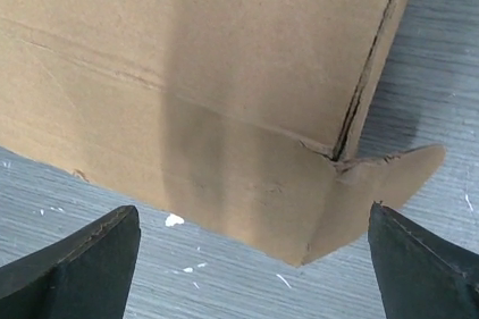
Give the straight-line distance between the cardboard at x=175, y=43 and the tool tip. ~2.4 inches
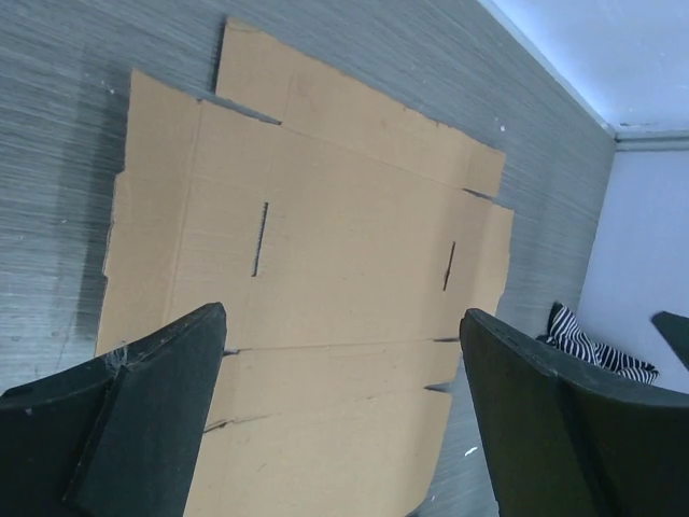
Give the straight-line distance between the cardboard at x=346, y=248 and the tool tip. ~9.7 inches
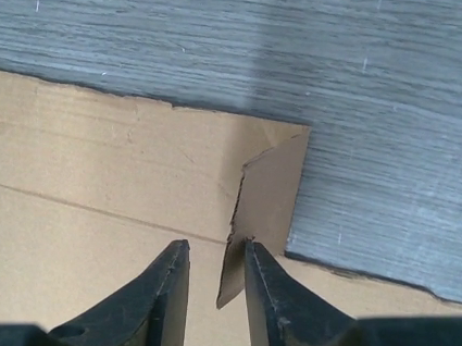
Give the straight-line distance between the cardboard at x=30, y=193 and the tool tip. ~4.8 inches
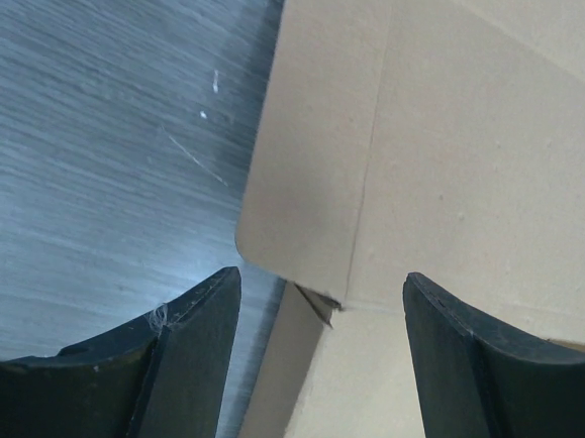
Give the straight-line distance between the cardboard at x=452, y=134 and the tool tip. ~4.9 inches
